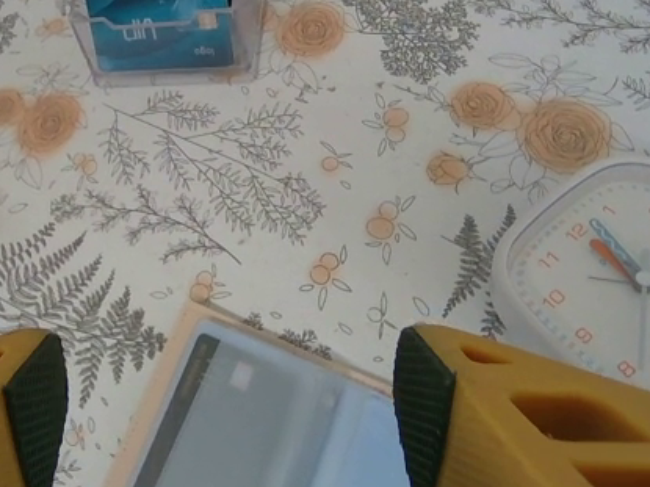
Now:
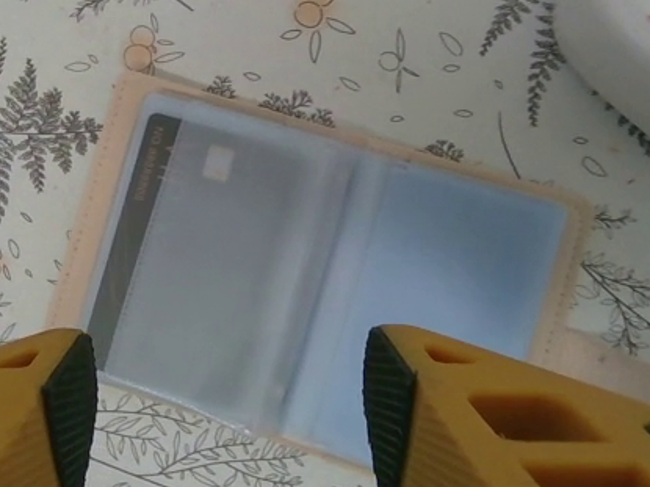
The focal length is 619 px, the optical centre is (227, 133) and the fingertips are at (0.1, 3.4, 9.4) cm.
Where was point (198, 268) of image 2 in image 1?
[217, 457]
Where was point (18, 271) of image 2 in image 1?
[90, 444]
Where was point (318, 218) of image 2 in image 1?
[308, 428]
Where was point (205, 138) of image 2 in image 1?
[235, 356]
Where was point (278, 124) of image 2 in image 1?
[288, 352]
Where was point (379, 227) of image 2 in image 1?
[356, 444]
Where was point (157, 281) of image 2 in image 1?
[186, 462]
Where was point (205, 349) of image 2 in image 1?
out of view
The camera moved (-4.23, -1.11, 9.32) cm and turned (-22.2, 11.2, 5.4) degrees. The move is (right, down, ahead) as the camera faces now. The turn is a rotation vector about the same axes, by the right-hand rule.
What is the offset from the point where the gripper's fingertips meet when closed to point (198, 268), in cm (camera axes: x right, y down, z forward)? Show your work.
Match in image 1: (217, 457)
Lens distortion: small
With the camera's turn undone = (217, 457) rotated by (22.2, -11.2, -5.4) degrees = (118, 200)
Disparity in x = 118 − 198 = -80 px
Pixels from centre = 118 − 227 = -109 px
Depth = (focal length × move right − pixels from centre × move ahead) ÷ disparity = (619 × (-4.23) − (-109) × 9.32) ÷ (-80) = (-2618.37 − (-1015.88)) ÷ (-80) = -1602.49 ÷ (-80) = 20.0 cm
Right of the camera = (x − centre x) × depth ÷ focal length = (198 − 227) × 20.0 ÷ 619 = -0.9 cm
Down from the camera = (y − centre y) × depth ÷ focal length = (268 − 133) × 20.0 ÷ 619 = 4.4 cm
From the fingertips = (right, down, depth) − fingertips = (-0.9, 4.4, 20.0) − (0.1, 3.4, 9.4) = (-1.0, 1.0, 10.6) cm
Between the fingers? no
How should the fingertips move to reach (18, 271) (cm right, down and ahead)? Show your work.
Match in image 1: (90, 444)
Lens distortion: small
With the camera's turn undone = (90, 444) rotated by (22.2, -11.2, -5.4) degrees = (-4, 206)
Disparity in y = 206 − 271 = -65 px
Pixels from centre = 206 − 133 = 73 px
Depth = (focal length × move down − pixels from centre × move ahead) ÷ disparity = (619 × (-1.11) − 73 × 9.32) ÷ (-65) = (-687.09 − 680.36) ÷ (-65) = -1367.45 ÷ (-65) = 21.0 cm
Right of the camera = (x − centre x) × depth ÷ focal length = (18 − 227) × 21.0 ÷ 619 = -7.1 cm
Down from the camera = (y − centre y) × depth ÷ focal length = (271 − 133) × 21.0 ÷ 619 = 4.7 cm
From the fingertips = (right, down, depth) − fingertips = (-7.1, 4.7, 21.0) − (0.1, 3.4, 9.4) = (-7.2, 1.3, 11.6) cm
Between the fingers? no
